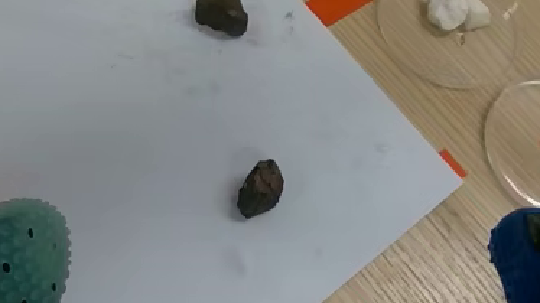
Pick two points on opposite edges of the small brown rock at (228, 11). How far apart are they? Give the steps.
True size ≈ 2.8 cm
Opposite edges: (197, 0), (247, 18)
Size in pixels = √((247 - 197)² + (18 - 0)²) = 53 px
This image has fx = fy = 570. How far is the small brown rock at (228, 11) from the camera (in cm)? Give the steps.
Depth = focal length · true size / size in pixels = 570 · 2.8 / 53 = 30.1 cm
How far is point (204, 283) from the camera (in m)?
0.260
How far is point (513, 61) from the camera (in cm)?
33.9
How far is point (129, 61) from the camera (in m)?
0.287
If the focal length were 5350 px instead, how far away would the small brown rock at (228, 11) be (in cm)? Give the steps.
Depth = focal length · true size / size in pixels = 5350 · 2.8 / 53 = 282.6 cm
